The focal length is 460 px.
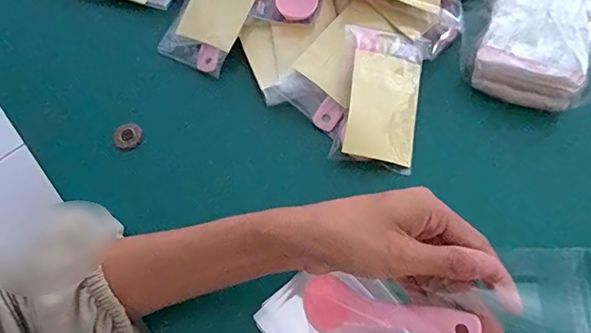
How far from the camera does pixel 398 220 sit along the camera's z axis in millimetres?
263

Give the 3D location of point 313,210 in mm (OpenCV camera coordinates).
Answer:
(11, 26, 270)

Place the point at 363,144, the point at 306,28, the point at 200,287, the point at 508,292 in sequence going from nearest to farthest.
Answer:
the point at 508,292 < the point at 200,287 < the point at 363,144 < the point at 306,28

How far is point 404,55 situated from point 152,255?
270mm

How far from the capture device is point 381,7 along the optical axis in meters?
0.400

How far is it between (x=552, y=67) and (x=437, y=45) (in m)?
0.092

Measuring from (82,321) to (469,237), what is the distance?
9.33 inches

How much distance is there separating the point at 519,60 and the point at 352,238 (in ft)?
0.760

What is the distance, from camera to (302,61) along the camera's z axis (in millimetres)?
398

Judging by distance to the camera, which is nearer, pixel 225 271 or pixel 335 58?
pixel 225 271

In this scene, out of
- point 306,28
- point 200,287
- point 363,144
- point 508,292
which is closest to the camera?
point 508,292

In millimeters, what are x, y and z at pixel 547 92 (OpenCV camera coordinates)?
(208, -62, 383)

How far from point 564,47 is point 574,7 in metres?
0.048

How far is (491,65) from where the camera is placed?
15.21 inches

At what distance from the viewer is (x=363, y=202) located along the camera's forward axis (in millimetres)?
270

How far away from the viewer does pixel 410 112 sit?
0.384 meters

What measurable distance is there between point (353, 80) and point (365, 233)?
16.1 centimetres

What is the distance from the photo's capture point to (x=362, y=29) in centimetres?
39.9

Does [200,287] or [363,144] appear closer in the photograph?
[200,287]

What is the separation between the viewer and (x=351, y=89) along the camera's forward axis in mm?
374

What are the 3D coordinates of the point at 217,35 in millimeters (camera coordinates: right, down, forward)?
(-71, -119, 411)

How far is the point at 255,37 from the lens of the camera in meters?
0.409

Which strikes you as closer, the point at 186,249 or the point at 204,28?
the point at 186,249
